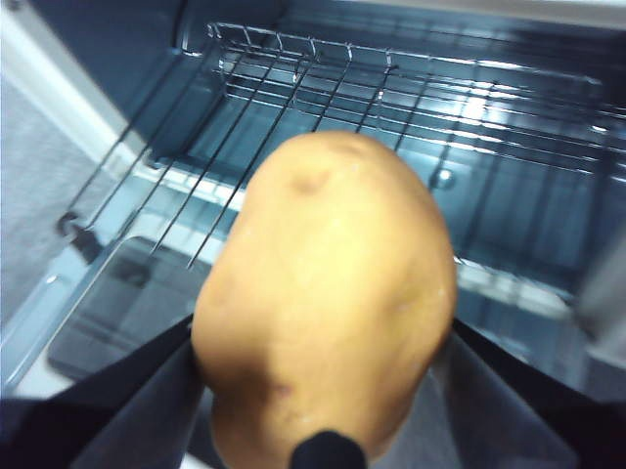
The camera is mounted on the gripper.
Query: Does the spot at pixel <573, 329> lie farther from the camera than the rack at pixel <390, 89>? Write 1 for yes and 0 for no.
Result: 0
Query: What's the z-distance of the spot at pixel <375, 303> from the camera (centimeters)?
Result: The spot at pixel <375, 303> sits about 8.3 cm away.
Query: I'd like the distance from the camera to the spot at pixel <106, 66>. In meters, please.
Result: 0.243 m, roughly.
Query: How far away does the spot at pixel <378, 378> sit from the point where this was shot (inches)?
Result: The depth is 3.3 in.
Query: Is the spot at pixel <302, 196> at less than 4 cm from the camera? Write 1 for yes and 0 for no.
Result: 0
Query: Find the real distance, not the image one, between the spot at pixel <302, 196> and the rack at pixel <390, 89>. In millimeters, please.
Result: Approximately 248 mm.
